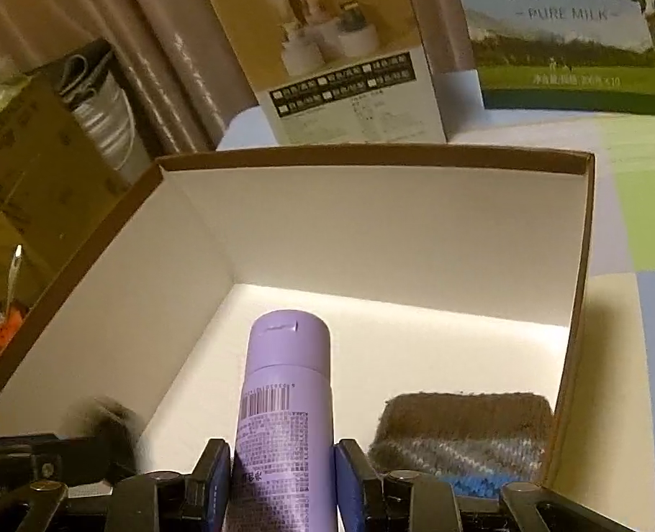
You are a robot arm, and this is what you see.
Along the camera's viewing axis, the spot at pixel (403, 446) is 23.1 cm out.
The additional distance from the camera to the spot at pixel (608, 153), beyond the spot at pixel (345, 399), is 7.5 cm.
From where the picture was taken, the spot at pixel (123, 314) is about 29.9 cm away.
